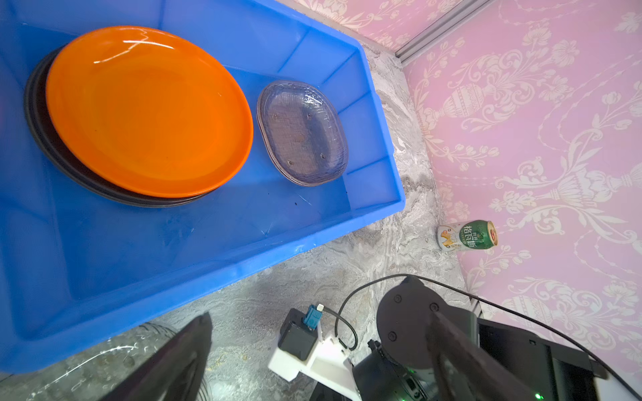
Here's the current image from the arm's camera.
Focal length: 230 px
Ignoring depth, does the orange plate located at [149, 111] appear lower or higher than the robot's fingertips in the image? In the image, the orange plate located at [149, 111] appears higher than the robot's fingertips.
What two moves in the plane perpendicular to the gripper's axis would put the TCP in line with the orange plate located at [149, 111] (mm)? The in-plane displacement from the gripper axis to the orange plate located at [149, 111] amounts to 150 millimeters to the left and 61 millimeters up.
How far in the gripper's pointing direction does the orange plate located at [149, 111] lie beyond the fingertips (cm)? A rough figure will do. The orange plate located at [149, 111] is 15 centimeters ahead.
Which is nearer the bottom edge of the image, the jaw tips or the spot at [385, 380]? The spot at [385, 380] is nearer the bottom of the image than the jaw tips.
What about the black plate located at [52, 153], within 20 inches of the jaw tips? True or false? True
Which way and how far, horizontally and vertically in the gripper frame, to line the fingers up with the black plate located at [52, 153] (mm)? To line the gripper up with the black plate located at [52, 153] in its own frame, it should move 185 millimeters to the left and 43 millimeters up.
